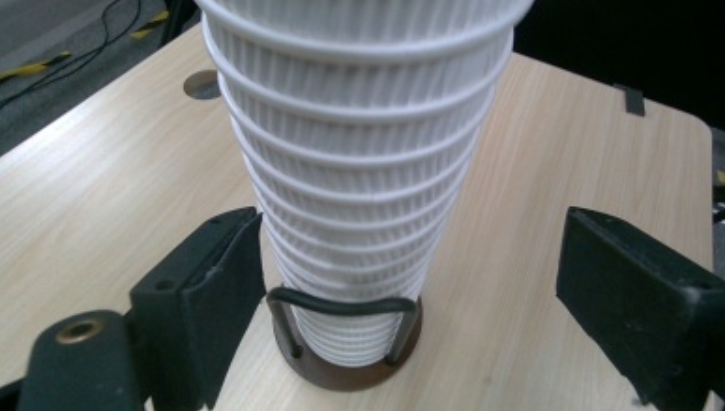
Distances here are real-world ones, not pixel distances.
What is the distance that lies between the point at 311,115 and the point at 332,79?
0.036 feet

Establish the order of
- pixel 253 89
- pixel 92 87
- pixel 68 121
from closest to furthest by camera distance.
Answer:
1. pixel 253 89
2. pixel 68 121
3. pixel 92 87

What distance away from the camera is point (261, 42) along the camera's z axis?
0.276 feet

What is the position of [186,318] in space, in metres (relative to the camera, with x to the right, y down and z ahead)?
(-0.029, 0.019, 0.067)

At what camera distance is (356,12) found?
0.076 metres

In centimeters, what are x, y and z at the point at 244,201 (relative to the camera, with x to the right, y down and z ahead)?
(-10.2, -0.3, 35.4)

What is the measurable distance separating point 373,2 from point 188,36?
0.493 meters

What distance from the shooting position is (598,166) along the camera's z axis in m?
0.409

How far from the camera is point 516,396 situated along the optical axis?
27.4cm

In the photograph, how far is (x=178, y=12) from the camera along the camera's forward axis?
1351mm

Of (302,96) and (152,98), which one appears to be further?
(152,98)

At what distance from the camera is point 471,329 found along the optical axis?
0.982 ft

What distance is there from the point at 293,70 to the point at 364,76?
0.016m

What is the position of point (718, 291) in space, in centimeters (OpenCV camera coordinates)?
(5.1, 1.2, 5.7)

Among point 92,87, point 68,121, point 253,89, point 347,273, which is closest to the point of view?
point 253,89

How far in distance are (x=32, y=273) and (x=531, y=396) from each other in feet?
1.212

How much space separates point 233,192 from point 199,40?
23.9cm

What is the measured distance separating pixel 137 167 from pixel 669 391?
0.399 m

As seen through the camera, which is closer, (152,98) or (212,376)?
(212,376)

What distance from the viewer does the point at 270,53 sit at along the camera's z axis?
0.286 feet

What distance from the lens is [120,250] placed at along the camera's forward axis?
31.9 cm

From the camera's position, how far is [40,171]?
0.357 meters

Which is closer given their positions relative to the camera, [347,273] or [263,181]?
[263,181]
